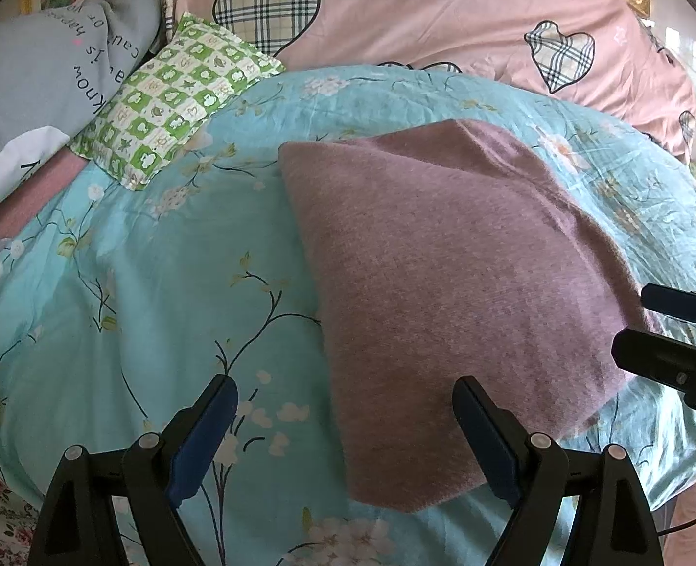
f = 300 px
- camera range to the surface at (338, 148): 23.1 centimeters.
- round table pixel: Not in view.
- the surface at (575, 395) distance from viewpoint: 11.0 centimeters.
- measured depth of the turquoise flowered bedspread at (145, 270): 22.5 centimeters.
